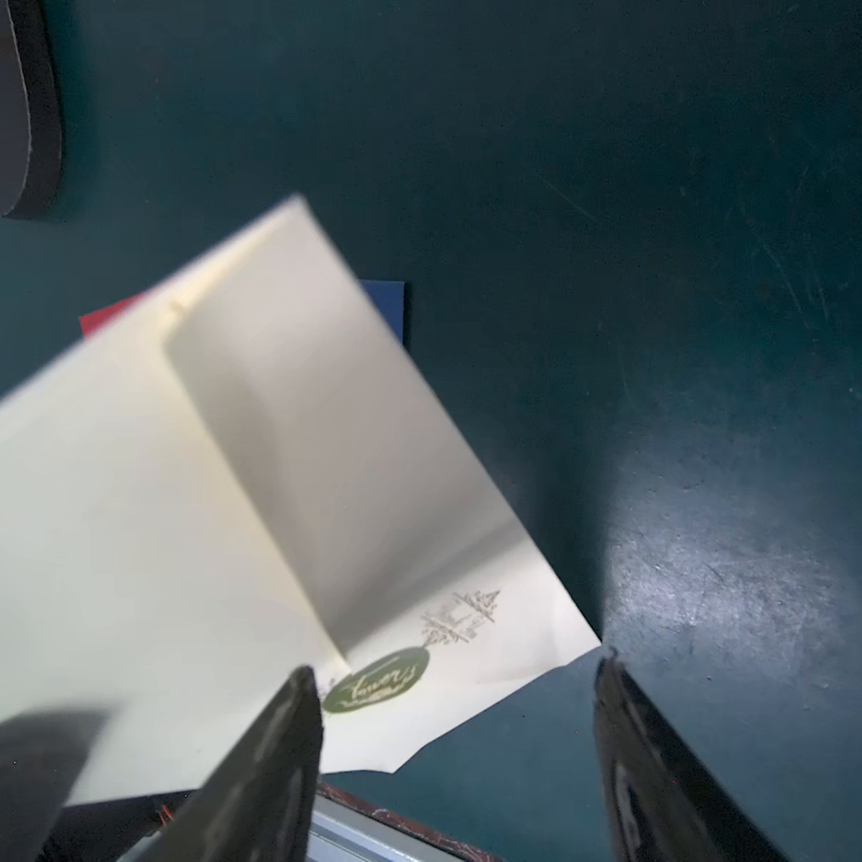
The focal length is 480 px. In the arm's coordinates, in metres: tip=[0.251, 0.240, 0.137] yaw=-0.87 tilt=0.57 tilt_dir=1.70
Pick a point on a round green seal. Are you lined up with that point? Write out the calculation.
Round green seal: at (376, 682)
Spot straight below the gripper: (590, 505)
Offset right in the image: about -0.038 m
Offset up in the image: about -0.026 m
Image right, in the arm's axes = (cos(yaw), sin(yaw)) = (cos(-0.87), sin(-0.87)) = (0.645, -0.764)
Image up, in the arm's axes = (-sin(yaw), cos(yaw)) = (0.764, 0.645)
Move = offset right * image right + offset up * image up = -0.038 * (0.645, -0.764) + (-0.026) * (0.764, 0.645) = (-0.044, 0.012) m
Target = tip + move = (0.251, 0.240) + (-0.044, 0.012) = (0.207, 0.252) m
Distance to move = sqrt((-0.044)^2 + 0.012^2) = 0.046 m
Lined up (within 0.02 m)? 0.046 >= 0.02, so no
